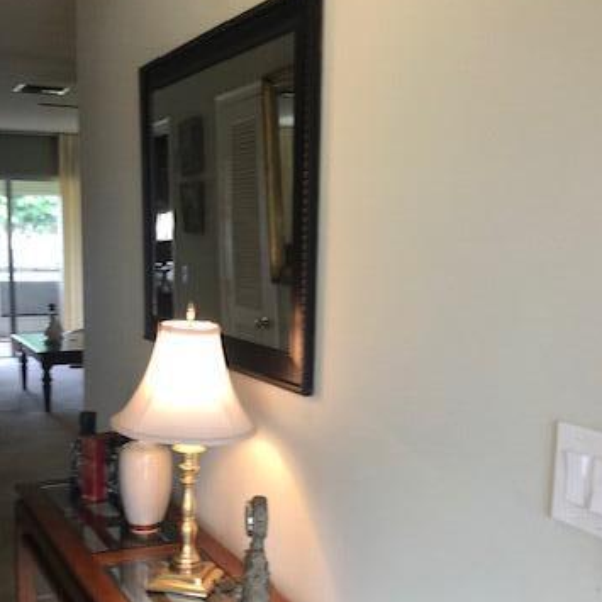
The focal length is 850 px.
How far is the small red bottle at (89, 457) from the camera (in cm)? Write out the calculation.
Edges: (90, 410), (92, 504)
Actual size ≈ 24.2 cm
Size in pixels = sqrt((92 - 90)^2 + (504 - 410)^2) = 94 px
Depth = focal length * actual size / size in pixels = 850 * 24.2 / 94 = 218.8 cm
